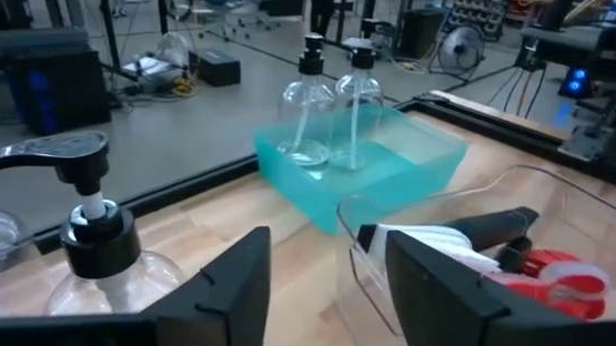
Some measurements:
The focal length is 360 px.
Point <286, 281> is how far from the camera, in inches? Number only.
14.1
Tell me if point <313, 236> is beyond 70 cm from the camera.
Nope
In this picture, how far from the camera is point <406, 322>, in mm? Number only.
89
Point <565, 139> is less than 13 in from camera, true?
Nope
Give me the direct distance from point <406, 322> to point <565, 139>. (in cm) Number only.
75.4
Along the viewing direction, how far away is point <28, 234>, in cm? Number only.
23.3
